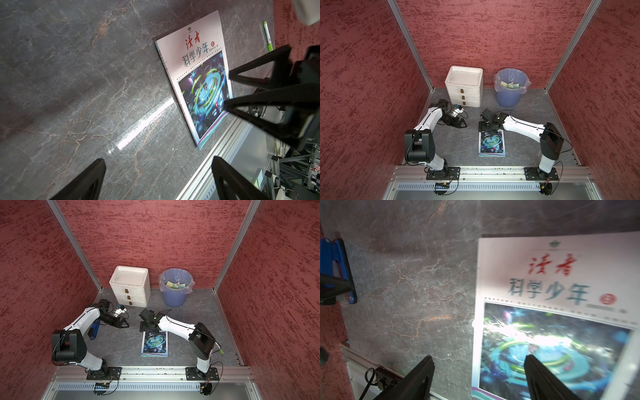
In this picture, how far from the camera is the point at (35, 32)? [inches] Number only. 4.9
What's the camera depth reading for the green pen at (267, 36)? [inches] Number only. 18.4
Estimate the distance that separates the point at (98, 82) and the green pen at (267, 36). [inches] Number only. 26.1
Can you measure the point at (70, 123) to the point at (223, 41)? [inches] Number only. 15.4
From this vantage point, how far off is the point at (70, 123)? [inches] Number only. 5.9
I'd like to know how much farther the point at (223, 41) is than the point at (98, 82) from where the camera is. [inches] Number only. 6.1
Taking the point at (164, 132) as the reference, how far behind it is the point at (216, 62) in depth? [inches] Number only. 2.9
So how far away from us is the point at (198, 145) in this picture? [inches] Number only. 11.7
